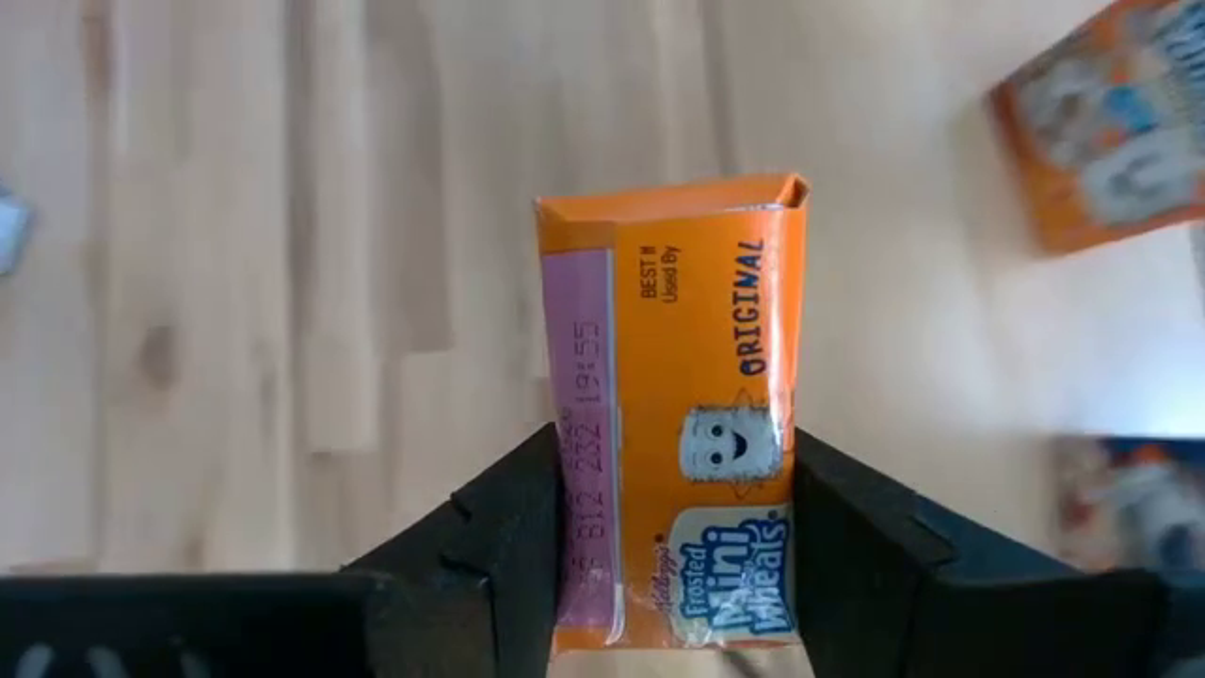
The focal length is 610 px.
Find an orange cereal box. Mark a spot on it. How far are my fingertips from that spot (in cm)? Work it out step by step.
Where the fingertips would meet: pixel (672, 443), depth ≈ 10.9 cm
Orange cereal box: pixel (671, 262), depth ≈ 8.1 cm
Forward = object depth − fingertip depth = 8.1 − 10.9 = -2.8 cm
Right of the fingertips ≈ -0.3 cm
Down from the fingertips ≈ -2.9 cm
Straight-line distance = √(forward² + right² + down²) = √((-2.8)² + (-0.3)² + (-2.9)²) = 4.0 cm
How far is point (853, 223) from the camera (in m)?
0.226
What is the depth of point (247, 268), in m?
0.333
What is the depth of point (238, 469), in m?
0.319
